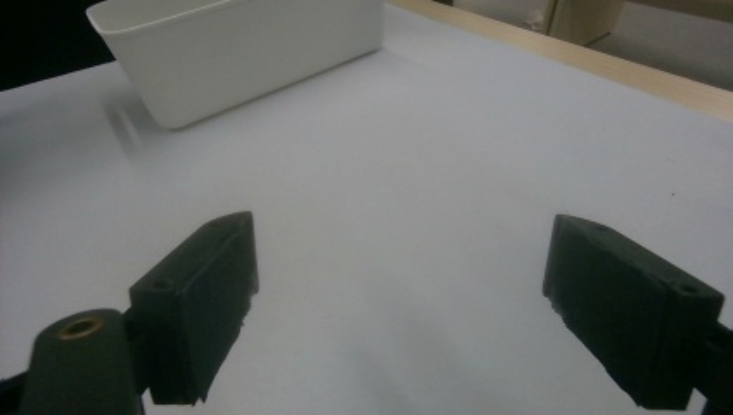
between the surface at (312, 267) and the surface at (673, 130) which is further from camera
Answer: surface at (673, 130)
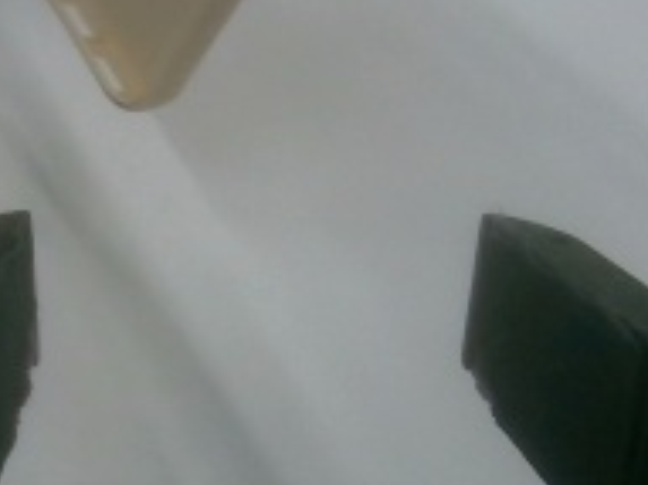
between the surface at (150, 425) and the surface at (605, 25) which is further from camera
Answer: surface at (605, 25)
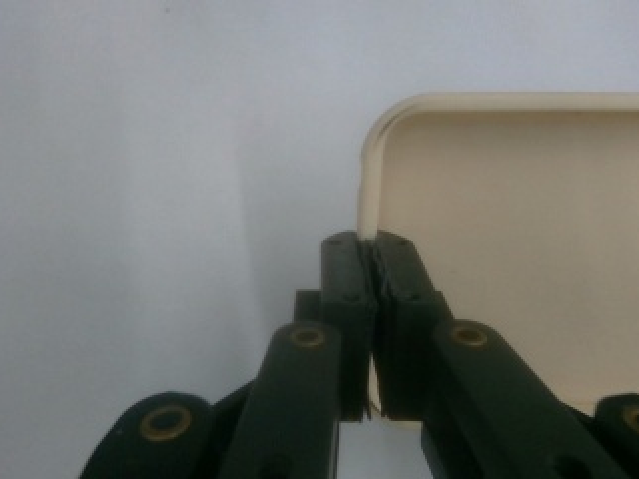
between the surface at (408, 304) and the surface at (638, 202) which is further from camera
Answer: surface at (638, 202)
